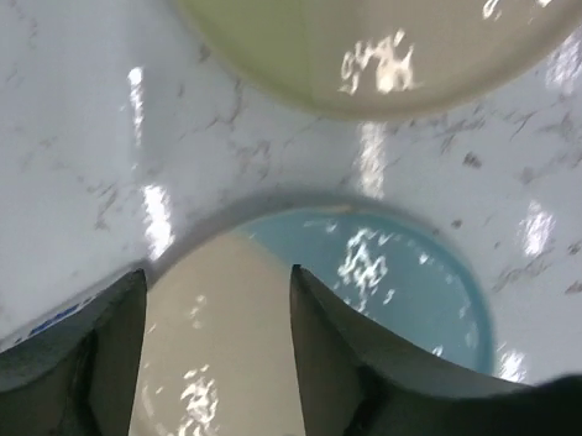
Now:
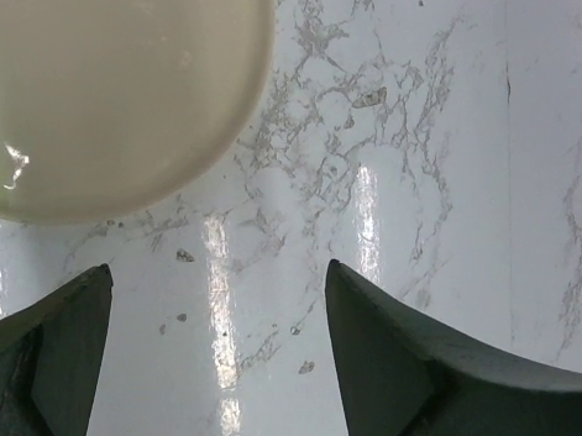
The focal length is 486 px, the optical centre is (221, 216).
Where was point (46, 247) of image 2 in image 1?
[336, 142]
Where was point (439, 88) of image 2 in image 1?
out of view
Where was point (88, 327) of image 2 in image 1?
on the gripper
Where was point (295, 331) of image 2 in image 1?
[573, 250]
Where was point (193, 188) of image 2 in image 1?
[497, 86]
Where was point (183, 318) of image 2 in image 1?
[458, 224]
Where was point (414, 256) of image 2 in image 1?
out of view
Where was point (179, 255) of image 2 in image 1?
[468, 159]
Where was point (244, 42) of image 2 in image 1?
out of view
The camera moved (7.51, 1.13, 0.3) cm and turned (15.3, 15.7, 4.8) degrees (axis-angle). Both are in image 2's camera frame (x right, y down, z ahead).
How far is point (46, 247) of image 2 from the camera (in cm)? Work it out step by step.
In image 1: (336, 142)
Lens distortion: small
Corrected for the turn = (336, 142) rotated by (-15.3, -15.7, -4.8) degrees = (199, 270)
Shift in x = 199 - 46 = 153 px
Pixels from centre = 199 - 221 = -22 px
Depth = (focal length * move right - pixels from centre * move ahead) / shift = (486 * 7.51 - (-22) * 0.3) / 153 = (3649.86 - (-6.6)) / 153 = 3656.46 / 153 = 23.9 cm
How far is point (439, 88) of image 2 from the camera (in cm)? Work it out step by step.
In image 1: out of view, so can't triangulate
Depth by eye: about 31.0 cm
